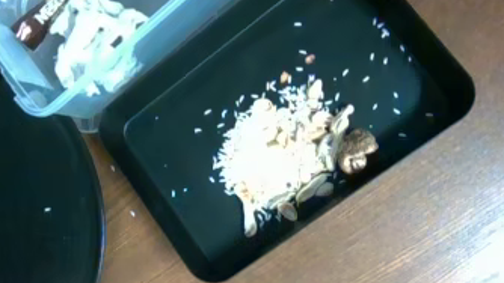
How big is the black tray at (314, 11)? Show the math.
Actual size: about 27.9 cm
Edges: (146, 202), (413, 11)
Apparent size = sqrt((413 - 146)^2 + (202 - 11)^2) = 328 px
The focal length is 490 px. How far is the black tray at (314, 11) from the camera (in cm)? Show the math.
Distance from the camera = focal length * actual size / apparent size = 490 * 27.9 / 328 = 41.7 cm
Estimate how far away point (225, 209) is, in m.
0.451
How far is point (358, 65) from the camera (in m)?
0.425
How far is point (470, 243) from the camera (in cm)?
40.4
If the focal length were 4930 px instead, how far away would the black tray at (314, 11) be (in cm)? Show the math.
Distance from the camera = focal length * actual size / apparent size = 4930 * 27.9 / 328 = 419.4 cm
